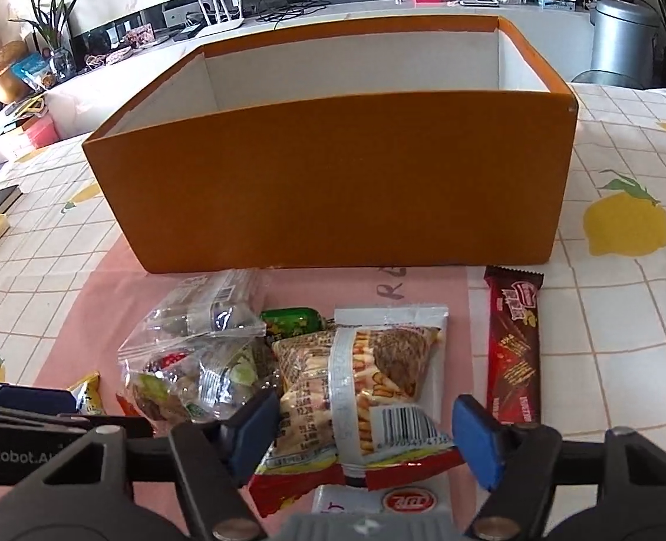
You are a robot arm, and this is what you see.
please estimate depth for the spot at pixel (x=48, y=253)
(in inches) Leave out the unit.
14.7
please estimate depth for the spot at pixel (x=336, y=424)
(in inches) Leave out the unit.
5.9
please estimate depth for the spot at pixel (x=645, y=78)
(in inches) Leave out the unit.
46.4
please estimate depth for the spot at pixel (x=129, y=285)
(in inches) Leave out the unit.
12.1
please estimate depth for the spot at pixel (x=365, y=121)
(in inches) Leave out the unit.
8.3
please estimate depth for the spot at pixel (x=496, y=273)
(in inches) Leave out the unit.
9.5
